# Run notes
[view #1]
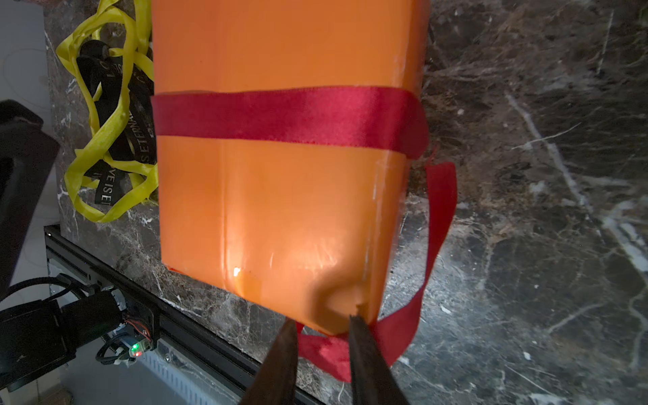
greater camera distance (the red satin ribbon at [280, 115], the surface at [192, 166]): surface at [192, 166]
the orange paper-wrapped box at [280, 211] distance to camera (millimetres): 102
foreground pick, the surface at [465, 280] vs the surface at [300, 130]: surface at [300, 130]
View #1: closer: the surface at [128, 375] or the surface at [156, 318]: surface at [156, 318]
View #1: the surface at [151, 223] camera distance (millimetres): 336
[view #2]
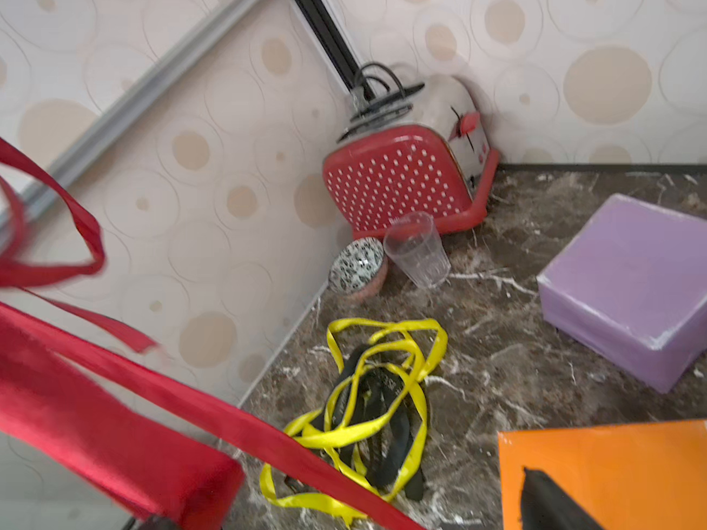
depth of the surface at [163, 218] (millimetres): 612
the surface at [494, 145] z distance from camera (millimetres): 675
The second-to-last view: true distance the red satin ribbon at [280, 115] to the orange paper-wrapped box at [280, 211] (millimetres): 39
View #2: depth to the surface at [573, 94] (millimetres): 517
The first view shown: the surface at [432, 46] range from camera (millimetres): 166
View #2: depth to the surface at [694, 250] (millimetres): 315
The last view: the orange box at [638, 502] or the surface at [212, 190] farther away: surface at [212, 190]
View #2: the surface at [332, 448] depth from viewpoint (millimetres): 466
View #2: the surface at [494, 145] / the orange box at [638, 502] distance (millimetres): 581
